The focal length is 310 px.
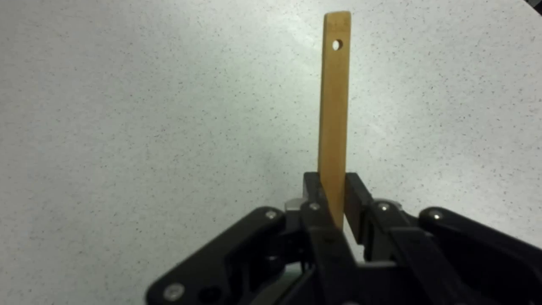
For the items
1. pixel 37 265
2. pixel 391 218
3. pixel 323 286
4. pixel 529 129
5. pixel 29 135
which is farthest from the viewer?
pixel 29 135

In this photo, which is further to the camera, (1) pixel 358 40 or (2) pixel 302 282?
(1) pixel 358 40

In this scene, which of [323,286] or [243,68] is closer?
[323,286]

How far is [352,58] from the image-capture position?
0.30 meters

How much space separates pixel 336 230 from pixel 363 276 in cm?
2.1

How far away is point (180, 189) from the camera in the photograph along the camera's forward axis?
0.30m

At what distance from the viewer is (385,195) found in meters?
0.28

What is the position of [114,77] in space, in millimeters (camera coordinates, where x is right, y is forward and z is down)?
(-167, 329, -80)

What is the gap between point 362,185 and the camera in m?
0.15

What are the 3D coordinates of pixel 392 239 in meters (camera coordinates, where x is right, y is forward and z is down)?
(0.038, 0.099, 0.027)

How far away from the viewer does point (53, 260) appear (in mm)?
302

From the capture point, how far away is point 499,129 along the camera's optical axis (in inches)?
10.77

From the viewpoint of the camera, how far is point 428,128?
281 millimetres

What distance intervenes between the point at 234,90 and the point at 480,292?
25.9cm

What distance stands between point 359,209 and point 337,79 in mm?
65

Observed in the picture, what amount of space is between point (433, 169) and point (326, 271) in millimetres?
231

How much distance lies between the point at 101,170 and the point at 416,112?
0.31 meters

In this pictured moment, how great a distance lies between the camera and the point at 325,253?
9.2cm

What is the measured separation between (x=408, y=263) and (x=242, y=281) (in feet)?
0.17

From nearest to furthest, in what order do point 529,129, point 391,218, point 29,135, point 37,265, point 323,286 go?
point 323,286
point 391,218
point 529,129
point 37,265
point 29,135

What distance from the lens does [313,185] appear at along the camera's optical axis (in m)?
0.15

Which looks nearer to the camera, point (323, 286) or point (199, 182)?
point (323, 286)

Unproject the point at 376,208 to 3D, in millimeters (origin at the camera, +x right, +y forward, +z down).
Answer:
(42, 126, 22)
